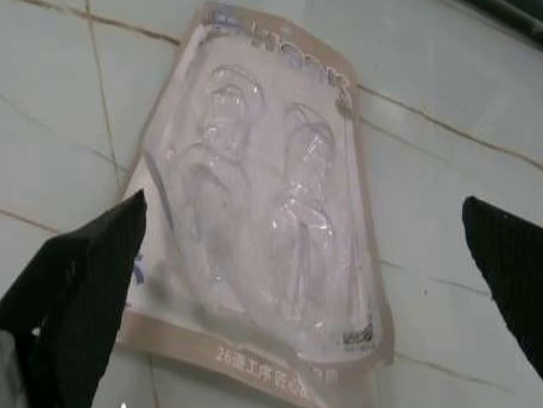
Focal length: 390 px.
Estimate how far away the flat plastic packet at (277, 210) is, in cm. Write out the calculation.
Physical size ≈ 11.0 cm
Edge pixels: (137, 161), (376, 245)
Apparent size = sqrt((376 - 137)^2 + (245 - 161)^2) = 253 px
Distance from the camera = focal length * physical size / apparent size = 390 * 11.0 / 253 = 17.0 cm
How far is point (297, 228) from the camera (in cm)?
16.8
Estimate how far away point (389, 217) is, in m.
0.191
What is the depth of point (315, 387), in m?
0.131
